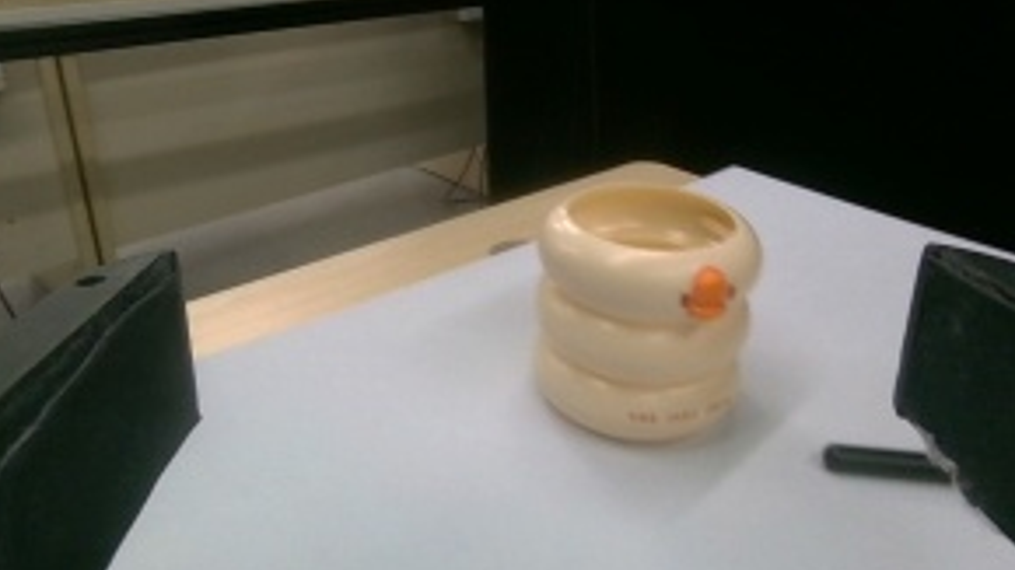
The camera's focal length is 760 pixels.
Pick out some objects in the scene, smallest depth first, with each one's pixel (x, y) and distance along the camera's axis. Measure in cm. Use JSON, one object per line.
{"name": "cream ribbed cup", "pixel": [642, 295], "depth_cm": 32.1}
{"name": "black marker pen", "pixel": [855, 459], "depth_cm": 33.6}

